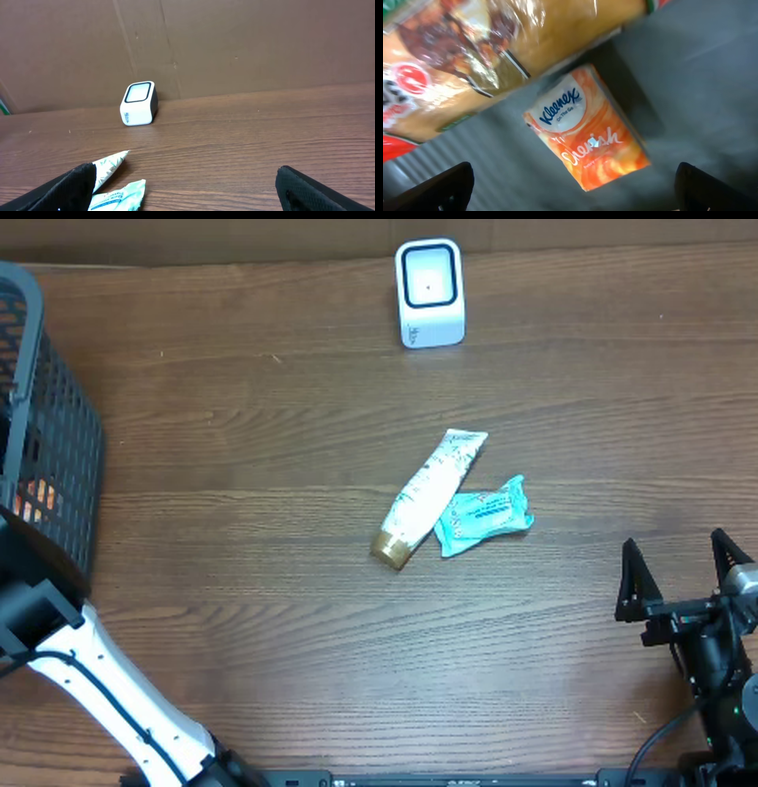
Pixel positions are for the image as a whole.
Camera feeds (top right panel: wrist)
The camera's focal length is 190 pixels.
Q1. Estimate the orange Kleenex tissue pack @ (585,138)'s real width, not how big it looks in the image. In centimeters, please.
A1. about 5.1 cm

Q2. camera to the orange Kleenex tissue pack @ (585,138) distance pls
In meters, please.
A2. about 0.120 m

